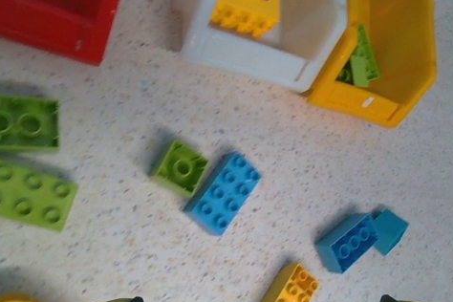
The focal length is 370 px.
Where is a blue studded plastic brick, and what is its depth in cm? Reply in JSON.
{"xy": [225, 193], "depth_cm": 29.3}
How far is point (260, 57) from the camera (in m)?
0.298
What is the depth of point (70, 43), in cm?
22.7
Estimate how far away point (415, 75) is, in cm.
37.5
